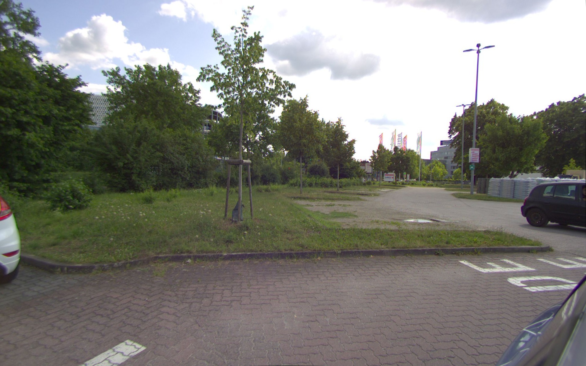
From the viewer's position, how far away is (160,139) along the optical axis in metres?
17.1

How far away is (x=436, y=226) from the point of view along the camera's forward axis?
8.18 meters

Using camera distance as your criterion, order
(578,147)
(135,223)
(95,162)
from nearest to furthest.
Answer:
(135,223) → (95,162) → (578,147)

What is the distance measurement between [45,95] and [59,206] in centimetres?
497

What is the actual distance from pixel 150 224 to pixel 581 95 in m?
100

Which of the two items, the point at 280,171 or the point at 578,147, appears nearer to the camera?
the point at 280,171

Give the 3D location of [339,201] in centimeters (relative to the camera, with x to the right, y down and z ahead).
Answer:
(261, 110, 1575)

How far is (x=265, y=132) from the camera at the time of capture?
38.9m

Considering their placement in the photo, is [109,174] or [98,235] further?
[109,174]

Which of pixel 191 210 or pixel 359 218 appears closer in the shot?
pixel 191 210

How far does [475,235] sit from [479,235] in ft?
0.29

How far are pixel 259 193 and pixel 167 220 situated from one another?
9331mm

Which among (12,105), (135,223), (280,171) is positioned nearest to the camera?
(135,223)

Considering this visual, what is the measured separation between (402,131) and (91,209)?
70.6 m

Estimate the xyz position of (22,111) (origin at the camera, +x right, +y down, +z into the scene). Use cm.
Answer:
(-866, -212, 984)

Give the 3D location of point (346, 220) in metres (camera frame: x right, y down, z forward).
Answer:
(1.61, 1.12, 8.52)

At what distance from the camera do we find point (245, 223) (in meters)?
6.37

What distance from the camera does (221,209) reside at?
9.04 m

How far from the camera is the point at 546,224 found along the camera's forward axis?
9040mm

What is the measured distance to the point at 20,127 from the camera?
1036 cm

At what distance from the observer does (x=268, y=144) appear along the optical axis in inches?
1590

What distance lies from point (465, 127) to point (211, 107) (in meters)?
80.1

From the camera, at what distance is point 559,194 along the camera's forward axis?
9350 mm
